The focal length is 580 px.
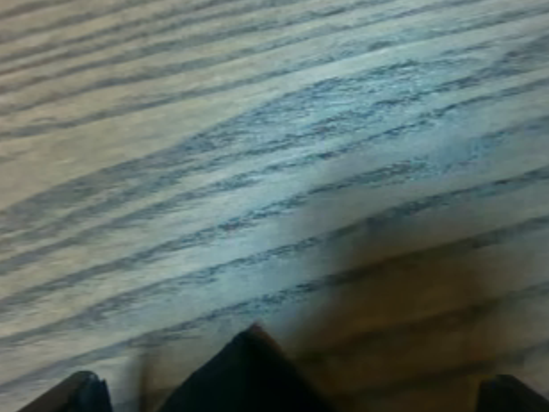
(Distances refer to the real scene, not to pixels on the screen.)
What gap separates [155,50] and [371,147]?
1.93 inches

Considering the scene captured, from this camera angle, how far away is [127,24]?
12.2 centimetres

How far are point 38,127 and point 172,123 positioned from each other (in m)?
0.030

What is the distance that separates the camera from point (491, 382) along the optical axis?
0.294ft

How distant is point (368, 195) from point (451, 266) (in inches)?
0.81

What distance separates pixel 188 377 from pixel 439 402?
4.8 centimetres

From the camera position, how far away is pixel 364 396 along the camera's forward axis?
109 mm

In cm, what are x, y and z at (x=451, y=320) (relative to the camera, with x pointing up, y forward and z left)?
(-2.1, 10.7, -3.3)

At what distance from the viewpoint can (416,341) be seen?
108 mm

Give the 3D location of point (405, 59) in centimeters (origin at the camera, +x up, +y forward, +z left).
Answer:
(2.8, 11.1, -2.6)

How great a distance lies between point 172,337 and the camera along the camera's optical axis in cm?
11.6

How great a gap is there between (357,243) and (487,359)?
0.104 feet

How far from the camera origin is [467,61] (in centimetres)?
10.9

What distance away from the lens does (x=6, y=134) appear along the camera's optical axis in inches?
4.92

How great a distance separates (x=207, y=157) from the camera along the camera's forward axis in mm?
117

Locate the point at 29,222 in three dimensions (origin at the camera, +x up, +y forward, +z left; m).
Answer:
(-0.003, 0.123, 0.051)

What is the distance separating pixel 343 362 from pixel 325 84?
0.054 m

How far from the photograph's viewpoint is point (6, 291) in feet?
0.403
